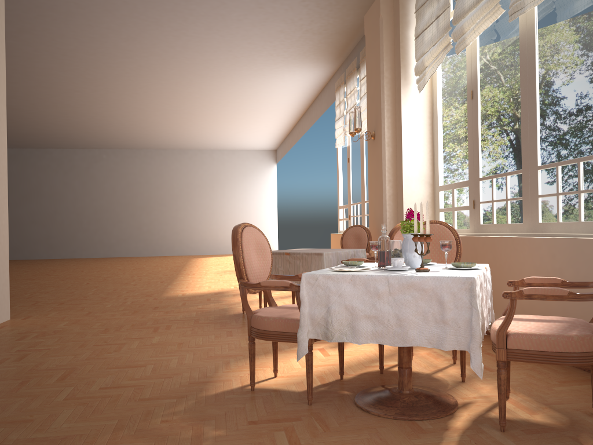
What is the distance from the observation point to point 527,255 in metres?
3.63

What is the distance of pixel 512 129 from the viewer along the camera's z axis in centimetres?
407

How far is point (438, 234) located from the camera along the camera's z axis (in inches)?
134

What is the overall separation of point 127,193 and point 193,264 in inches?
259

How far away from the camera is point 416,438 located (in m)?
2.15

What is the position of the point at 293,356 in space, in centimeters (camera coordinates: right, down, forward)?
(-2, 89, 360)

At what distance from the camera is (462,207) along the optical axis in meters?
4.89

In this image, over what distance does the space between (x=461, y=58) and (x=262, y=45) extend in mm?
4589

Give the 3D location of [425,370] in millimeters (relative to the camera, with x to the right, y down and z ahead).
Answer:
(796, 875, 3172)

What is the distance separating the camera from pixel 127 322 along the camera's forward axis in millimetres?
5081

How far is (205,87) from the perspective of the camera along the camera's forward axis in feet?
36.5

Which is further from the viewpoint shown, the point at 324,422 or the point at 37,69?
the point at 37,69

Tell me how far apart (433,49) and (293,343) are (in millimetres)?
3096

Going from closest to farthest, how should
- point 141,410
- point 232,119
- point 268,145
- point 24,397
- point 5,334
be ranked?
point 141,410 → point 24,397 → point 5,334 → point 232,119 → point 268,145

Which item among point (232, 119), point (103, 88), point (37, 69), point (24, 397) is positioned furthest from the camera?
point (232, 119)

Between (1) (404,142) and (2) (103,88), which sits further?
(2) (103,88)

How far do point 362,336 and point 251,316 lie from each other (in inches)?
30.0

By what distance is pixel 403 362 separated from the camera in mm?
2570

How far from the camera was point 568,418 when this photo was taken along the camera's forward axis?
2.35m

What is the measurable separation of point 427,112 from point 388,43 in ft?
2.91

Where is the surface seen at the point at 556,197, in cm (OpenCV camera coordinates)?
(180, -22, 354)

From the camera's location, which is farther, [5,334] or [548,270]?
[5,334]

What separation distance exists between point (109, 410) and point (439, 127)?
4212mm
